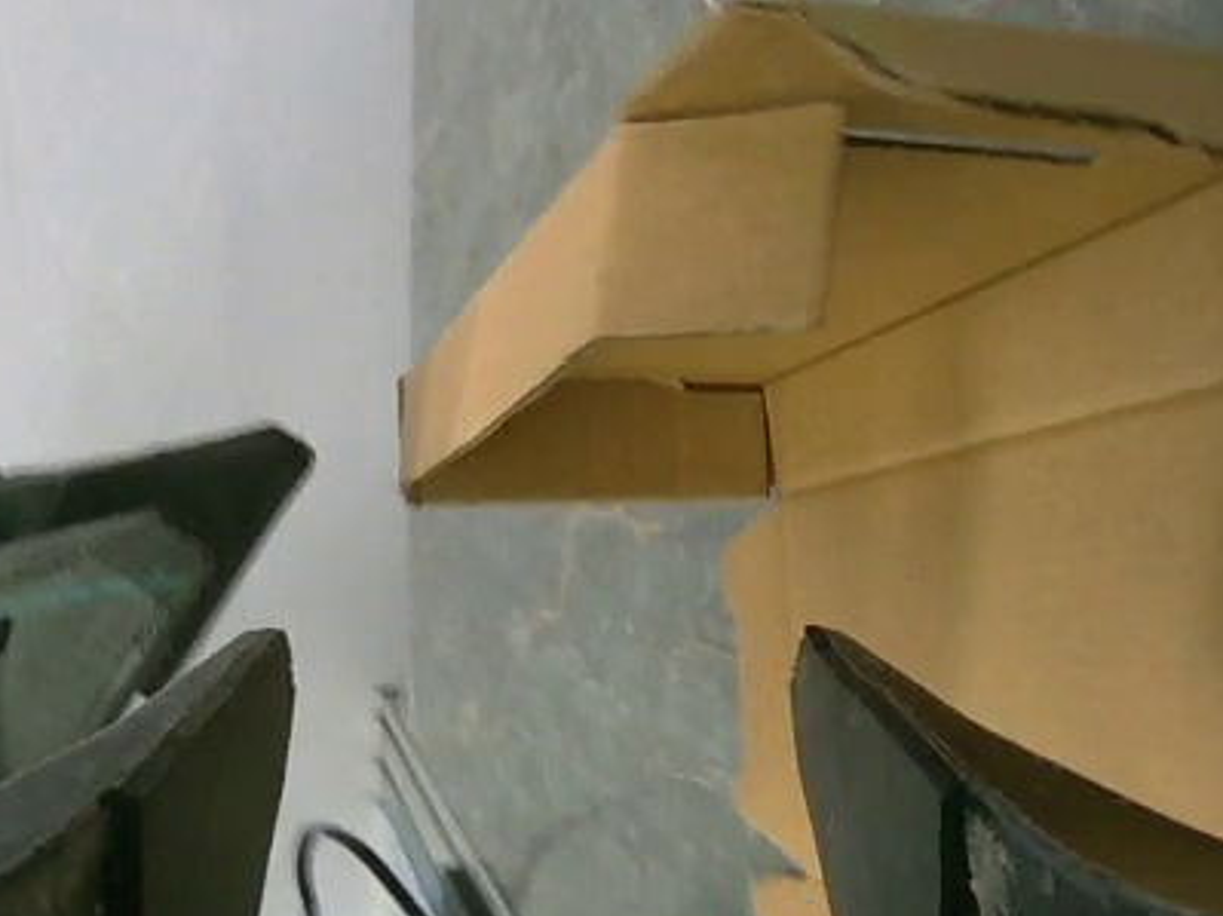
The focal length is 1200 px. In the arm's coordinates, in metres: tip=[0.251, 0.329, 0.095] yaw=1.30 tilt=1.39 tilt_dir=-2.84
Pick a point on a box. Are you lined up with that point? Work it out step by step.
Box: at (1052, 418)
Where the gripper would land if it went straight down: (1084, 648)
Error right in the image: about -0.003 m
Error up in the image: about 0.036 m
Image right, in the arm's axes = (cos(yaw), sin(yaw)) = (cos(1.30), sin(1.30)) = (0.267, 0.964)
Image up, in the arm's axes = (-sin(yaw), cos(yaw)) = (-0.964, 0.267)
Move = error right * image right + error up * image up = -0.003 * (0.267, 0.964) + 0.036 * (-0.964, 0.267) = (-0.036, 0.007) m
New position = tip + move = (0.251, 0.329) + (-0.036, 0.007) = (0.215, 0.336) m
Distance to move = sqrt((-0.036)^2 + 0.007^2) = 0.037 m
Lined up (within 0.02 m)? 0.037 >= 0.02, so no
